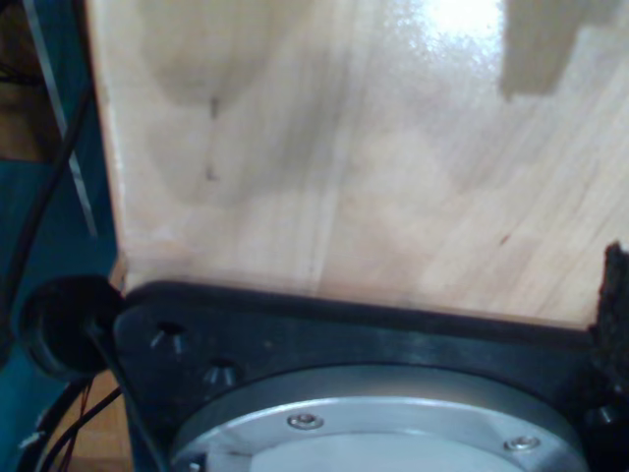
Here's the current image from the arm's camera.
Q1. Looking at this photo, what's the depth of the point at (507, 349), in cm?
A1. about 14 centimetres

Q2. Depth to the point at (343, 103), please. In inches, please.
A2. about 4 inches

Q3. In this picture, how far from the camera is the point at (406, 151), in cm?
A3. about 11 centimetres

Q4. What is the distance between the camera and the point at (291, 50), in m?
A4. about 0.09 metres

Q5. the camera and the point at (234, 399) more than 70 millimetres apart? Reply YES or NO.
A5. YES

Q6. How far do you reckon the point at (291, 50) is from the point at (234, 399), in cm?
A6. about 8 centimetres

